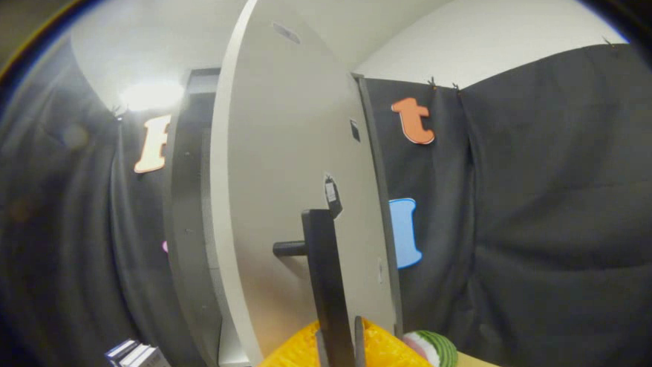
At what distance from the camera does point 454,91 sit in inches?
14.52

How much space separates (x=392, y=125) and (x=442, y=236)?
0.631 feet

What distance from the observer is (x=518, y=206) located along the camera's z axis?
25.4 centimetres

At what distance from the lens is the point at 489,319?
0.240 metres

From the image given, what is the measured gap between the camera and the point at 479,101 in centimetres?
33.5

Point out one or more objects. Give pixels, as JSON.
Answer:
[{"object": "door handle", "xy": [327, 285]}, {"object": "cabinet door", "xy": [285, 189]}]

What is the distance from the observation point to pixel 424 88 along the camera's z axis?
353 mm

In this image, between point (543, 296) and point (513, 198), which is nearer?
point (543, 296)

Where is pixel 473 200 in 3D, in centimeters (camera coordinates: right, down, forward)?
(21.7, 2.3, 31.4)

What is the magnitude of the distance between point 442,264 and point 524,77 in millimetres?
366

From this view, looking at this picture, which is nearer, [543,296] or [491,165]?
[543,296]

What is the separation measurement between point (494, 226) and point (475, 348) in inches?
8.68

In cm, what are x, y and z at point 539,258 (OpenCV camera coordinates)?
(27.1, 9.6, 20.7)

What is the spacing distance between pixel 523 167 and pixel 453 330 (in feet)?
0.975

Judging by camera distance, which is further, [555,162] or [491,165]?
[491,165]

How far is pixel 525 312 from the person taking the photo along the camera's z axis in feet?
0.644

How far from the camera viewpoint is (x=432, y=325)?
0.868 feet

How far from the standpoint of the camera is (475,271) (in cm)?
28.5
